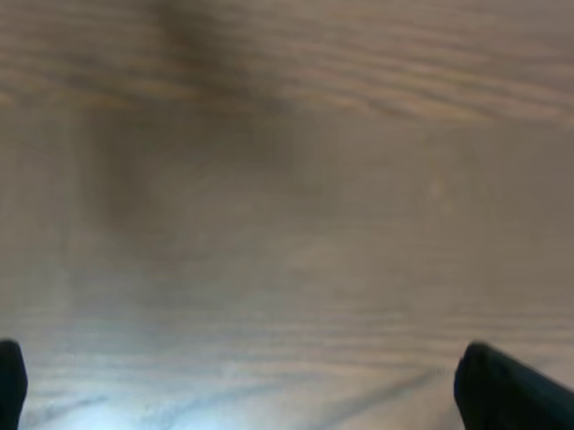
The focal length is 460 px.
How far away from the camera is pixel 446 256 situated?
0.35m

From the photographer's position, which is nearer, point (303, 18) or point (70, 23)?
point (70, 23)

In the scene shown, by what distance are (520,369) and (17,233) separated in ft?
0.90

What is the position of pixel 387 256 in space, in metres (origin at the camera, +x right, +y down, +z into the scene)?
(0.071, 0.029, 0.334)

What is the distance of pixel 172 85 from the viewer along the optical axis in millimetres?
305

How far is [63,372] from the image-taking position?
0.856 feet

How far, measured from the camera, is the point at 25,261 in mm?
262

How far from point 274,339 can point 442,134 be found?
201 millimetres

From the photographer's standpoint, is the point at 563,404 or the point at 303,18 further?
the point at 303,18

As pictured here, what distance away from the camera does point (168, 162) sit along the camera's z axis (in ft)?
0.97

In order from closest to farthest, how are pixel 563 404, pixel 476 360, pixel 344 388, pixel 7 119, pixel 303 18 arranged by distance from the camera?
pixel 563 404 → pixel 476 360 → pixel 7 119 → pixel 344 388 → pixel 303 18

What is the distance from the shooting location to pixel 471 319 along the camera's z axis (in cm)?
34.5

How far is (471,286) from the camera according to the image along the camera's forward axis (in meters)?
0.35

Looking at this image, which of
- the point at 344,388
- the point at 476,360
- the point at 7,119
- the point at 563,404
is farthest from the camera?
the point at 344,388

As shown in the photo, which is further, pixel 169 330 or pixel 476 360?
pixel 169 330

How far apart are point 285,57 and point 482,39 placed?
0.562 feet

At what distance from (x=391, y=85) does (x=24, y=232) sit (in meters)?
0.28

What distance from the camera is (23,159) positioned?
270 mm

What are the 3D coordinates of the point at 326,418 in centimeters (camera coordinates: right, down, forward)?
(2.5, 13.3, 30.4)

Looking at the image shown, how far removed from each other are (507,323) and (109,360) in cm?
28.4

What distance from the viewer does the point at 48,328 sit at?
26.2 centimetres

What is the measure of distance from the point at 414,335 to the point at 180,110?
226mm

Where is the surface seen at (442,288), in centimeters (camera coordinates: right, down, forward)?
(11.1, 5.3, 34.2)
